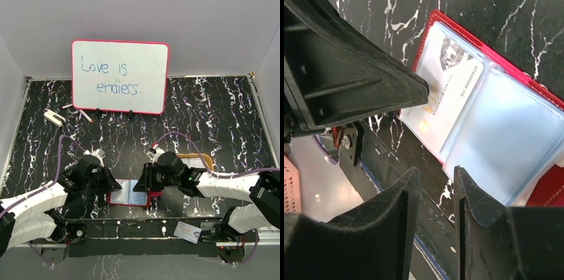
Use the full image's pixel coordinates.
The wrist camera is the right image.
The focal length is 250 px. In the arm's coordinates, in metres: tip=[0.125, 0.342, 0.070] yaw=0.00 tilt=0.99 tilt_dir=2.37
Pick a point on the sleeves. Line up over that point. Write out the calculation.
Sleeves: pixel (515, 133)
Where the gripper would land: (483, 156)
Error right in the picture ≈ 0.024 m
Error up in the picture ≈ 0.020 m
Picture right, in the arm's axes = (cos(yaw), sin(yaw)) = (cos(0.00), sin(0.00)) = (1.000, 0.000)
Picture up, in the arm's axes = (-sin(yaw), cos(yaw)) = (0.000, 1.000)
Move = error right × picture right + error up × picture up = 0.024 × (1.000, 0.000) + 0.020 × (0.000, 1.000) = (0.024, 0.020) m
Target = tip + move = (0.125, 0.342) + (0.024, 0.020) = (0.149, 0.362) m
Length of the move = √(0.024² + 0.020²) = 0.031 m
Already lined up (within 0.02 m)? 0.031 ≥ 0.02, so no
